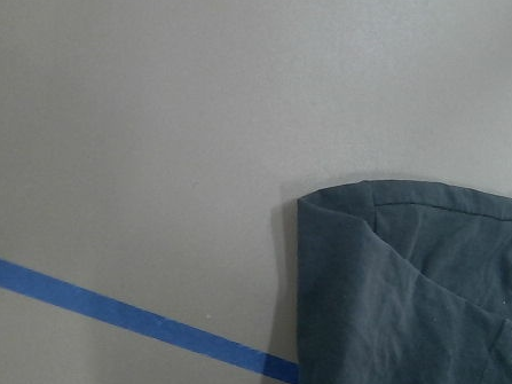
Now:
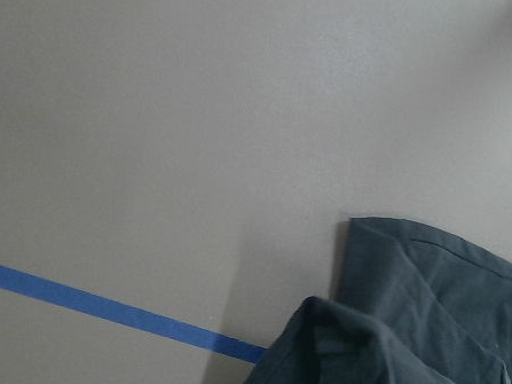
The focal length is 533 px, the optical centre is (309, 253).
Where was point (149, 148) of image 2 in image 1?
[146, 105]
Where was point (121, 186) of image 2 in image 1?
[109, 149]
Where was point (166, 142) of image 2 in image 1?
[167, 99]
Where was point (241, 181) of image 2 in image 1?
[255, 151]
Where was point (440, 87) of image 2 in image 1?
[497, 54]
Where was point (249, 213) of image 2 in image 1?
[263, 190]
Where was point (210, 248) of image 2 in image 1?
[214, 229]
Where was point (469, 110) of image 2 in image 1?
out of view
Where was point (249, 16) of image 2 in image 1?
out of view
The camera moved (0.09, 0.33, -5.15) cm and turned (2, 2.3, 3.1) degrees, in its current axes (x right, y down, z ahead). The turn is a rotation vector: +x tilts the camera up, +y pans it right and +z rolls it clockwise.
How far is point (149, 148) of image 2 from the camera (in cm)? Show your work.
In image 1: (146, 105)
Lens distortion: small
Corrected for the turn = (146, 105) rotated by (-2, -2.3, -3.1) degrees = (117, 133)
Parallax in x = 117 - 149 = -32 px
Pixels from centre = 117 - 309 = -192 px
Depth = (focal length × move right - pixels from centre × move ahead) / parallax = (533 × 0.09 - (-192) × (-5.15)) / (-32) = (47.97 - 988.8) / (-32) = -940.83 / (-32) = 29.4 cm
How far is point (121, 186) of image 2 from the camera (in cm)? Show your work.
In image 1: (109, 149)
Lens distortion: small
Corrected for the turn = (109, 149) rotated by (-2, -2.3, -3.1) degrees = (81, 178)
Parallax in x = 81 - 121 = -40 px
Pixels from centre = 81 - 309 = -228 px
Depth = (focal length × move right - pixels from centre × move ahead) / parallax = (533 × 0.09 - (-228) × (-5.15)) / (-40) = (47.97 - 1174.2) / (-40) = -1126.23 / (-40) = 28.2 cm
